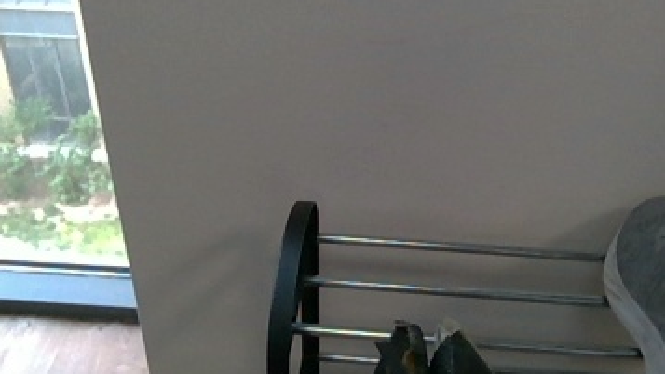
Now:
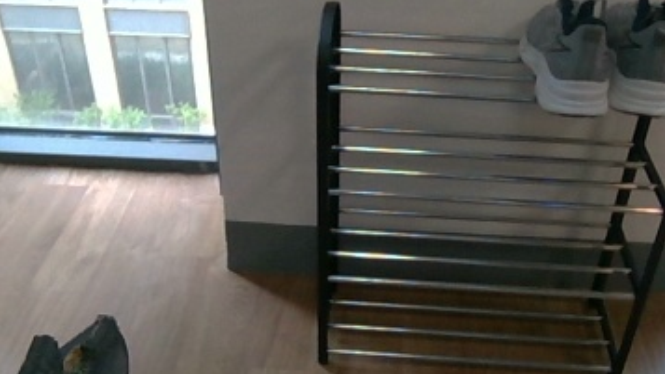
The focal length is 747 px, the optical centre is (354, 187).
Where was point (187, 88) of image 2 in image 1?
hidden
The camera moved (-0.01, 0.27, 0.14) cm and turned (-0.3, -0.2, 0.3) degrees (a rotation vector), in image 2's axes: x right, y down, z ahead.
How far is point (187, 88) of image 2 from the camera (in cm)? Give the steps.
In image 1: hidden, so can't triangulate
Depth ≈ 168.1 cm
